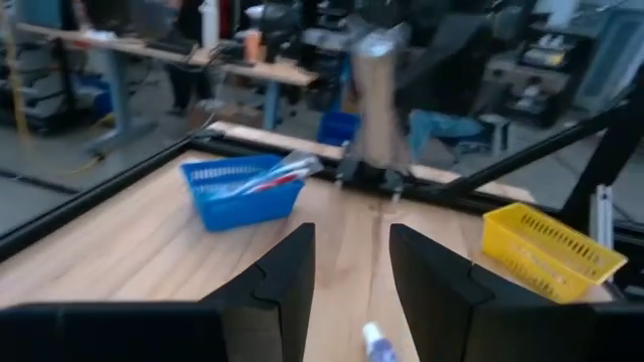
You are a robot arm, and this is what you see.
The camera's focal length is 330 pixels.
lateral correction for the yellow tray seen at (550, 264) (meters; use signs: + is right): +0.28
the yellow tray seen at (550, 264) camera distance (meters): 0.42
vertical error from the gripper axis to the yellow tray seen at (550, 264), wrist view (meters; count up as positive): -0.19
